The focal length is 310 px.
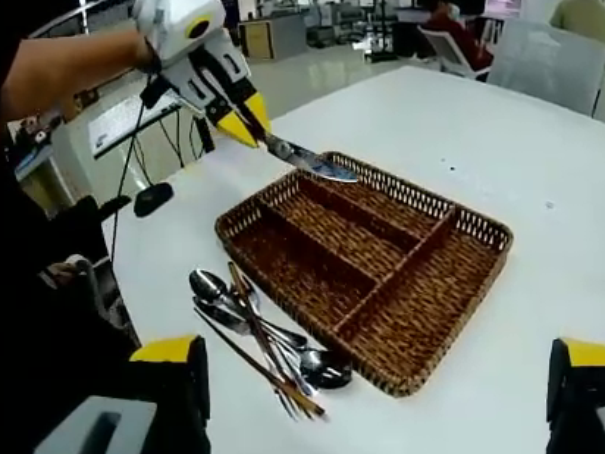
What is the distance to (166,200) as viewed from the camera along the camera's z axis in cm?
62.6

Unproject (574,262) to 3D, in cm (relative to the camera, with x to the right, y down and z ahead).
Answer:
(38.5, 6.1, 31.9)

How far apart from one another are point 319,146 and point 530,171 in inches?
17.95

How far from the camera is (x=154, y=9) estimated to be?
199mm

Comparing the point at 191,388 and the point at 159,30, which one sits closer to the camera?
the point at 191,388

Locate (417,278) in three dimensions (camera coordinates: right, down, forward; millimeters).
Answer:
(143, 67, 370)

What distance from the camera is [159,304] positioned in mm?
428

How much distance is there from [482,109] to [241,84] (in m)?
0.711

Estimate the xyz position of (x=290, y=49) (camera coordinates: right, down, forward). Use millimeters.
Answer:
(-349, -2978, 4680)

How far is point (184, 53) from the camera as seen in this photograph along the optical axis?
26.4 cm

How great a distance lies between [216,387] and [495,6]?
336.5 centimetres

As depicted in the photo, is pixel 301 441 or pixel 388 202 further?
pixel 388 202

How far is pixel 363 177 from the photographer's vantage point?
51.8cm

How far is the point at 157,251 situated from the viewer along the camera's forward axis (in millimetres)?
515

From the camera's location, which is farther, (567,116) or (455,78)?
(455,78)

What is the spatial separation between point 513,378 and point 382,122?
63.2 centimetres

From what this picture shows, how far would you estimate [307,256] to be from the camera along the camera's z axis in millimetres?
436

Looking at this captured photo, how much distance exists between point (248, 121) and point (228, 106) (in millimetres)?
28

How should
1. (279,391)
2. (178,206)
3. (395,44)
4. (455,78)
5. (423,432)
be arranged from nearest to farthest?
(423,432) → (279,391) → (178,206) → (455,78) → (395,44)

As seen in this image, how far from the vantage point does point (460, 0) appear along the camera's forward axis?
343.1 centimetres

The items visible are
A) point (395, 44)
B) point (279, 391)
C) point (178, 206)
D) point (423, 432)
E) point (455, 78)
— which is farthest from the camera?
point (395, 44)

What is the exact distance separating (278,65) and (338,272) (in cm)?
482.4

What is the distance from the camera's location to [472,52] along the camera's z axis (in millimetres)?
1581
